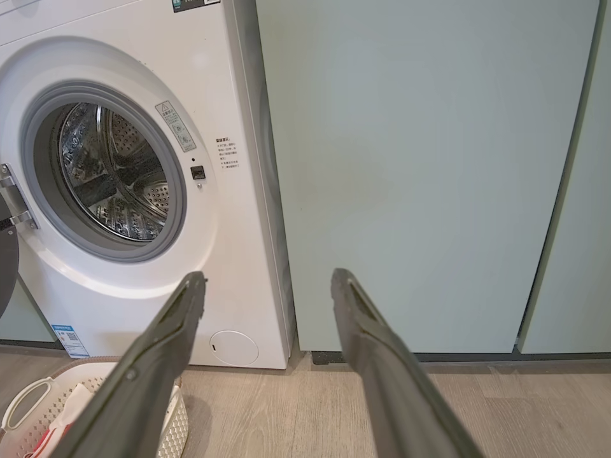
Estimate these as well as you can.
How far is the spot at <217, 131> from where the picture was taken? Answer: 0.456 meters
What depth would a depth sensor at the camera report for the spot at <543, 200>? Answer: 0.498 meters
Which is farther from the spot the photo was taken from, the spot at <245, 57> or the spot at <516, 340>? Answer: the spot at <516, 340>
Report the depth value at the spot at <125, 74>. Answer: 0.441 meters
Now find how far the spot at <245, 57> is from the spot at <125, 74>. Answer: 0.192 meters
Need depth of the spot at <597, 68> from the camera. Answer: 0.420 meters
